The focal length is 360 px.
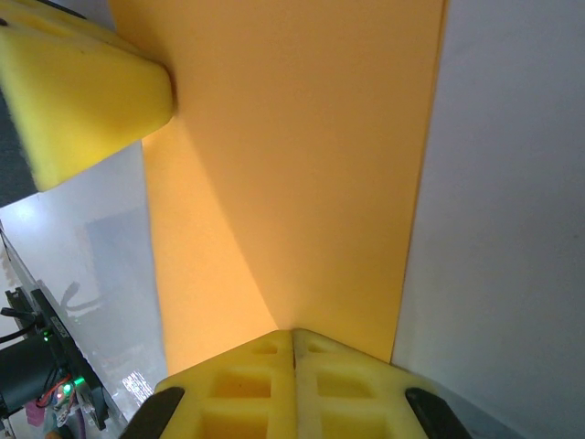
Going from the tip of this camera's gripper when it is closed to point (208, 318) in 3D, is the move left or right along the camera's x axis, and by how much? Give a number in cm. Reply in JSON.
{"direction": "left", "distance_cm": 3.0}

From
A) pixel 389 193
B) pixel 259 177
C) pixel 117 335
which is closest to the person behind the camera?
pixel 389 193

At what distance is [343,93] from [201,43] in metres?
0.043

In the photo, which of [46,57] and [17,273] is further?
[17,273]

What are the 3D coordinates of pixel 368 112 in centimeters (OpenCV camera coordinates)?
(1.3, -1.8, 6.0)

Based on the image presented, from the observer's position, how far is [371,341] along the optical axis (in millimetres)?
75

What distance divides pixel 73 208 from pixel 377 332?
0.681ft

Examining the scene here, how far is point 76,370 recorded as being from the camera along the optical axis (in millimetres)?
367

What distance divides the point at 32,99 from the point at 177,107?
0.117 ft

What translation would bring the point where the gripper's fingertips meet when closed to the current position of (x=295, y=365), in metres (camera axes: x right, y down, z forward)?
(0.000, -0.004, -0.022)

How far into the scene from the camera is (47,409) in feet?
1.235

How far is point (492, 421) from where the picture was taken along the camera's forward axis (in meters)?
0.061

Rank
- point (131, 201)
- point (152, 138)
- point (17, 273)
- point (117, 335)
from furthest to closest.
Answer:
point (17, 273) > point (117, 335) > point (131, 201) > point (152, 138)

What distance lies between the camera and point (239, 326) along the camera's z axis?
0.113 meters

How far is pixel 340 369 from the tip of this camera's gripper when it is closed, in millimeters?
25

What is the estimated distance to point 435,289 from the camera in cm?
6.1

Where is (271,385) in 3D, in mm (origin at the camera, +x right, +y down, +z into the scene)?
(-3, 30, 65)

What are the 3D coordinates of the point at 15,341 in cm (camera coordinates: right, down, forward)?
(-32.6, 14.4, 42.1)

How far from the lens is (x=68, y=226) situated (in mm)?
238

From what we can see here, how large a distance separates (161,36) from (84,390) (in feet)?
1.274

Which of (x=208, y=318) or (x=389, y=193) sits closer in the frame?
(x=389, y=193)

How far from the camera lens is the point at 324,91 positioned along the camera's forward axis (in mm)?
65

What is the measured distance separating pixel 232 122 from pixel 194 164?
24 millimetres

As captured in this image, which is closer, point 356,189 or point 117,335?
point 356,189

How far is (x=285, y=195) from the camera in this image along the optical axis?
0.080 metres

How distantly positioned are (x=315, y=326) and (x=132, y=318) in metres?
0.147

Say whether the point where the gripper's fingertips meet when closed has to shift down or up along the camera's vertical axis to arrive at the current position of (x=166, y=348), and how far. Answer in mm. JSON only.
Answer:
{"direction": "down", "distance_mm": 28}
